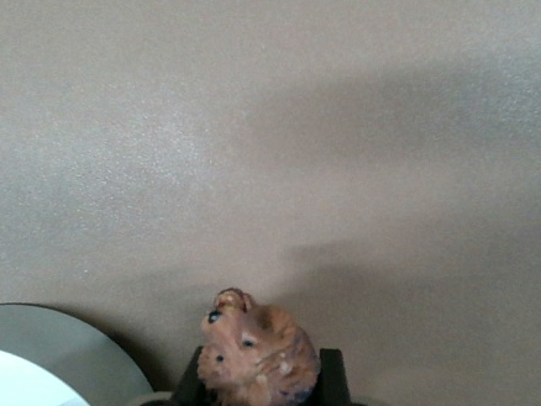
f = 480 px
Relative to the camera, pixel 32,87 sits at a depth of 0.182 metres.
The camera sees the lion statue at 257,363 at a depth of 0.124 metres.
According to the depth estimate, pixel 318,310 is 0.185 metres from the camera.
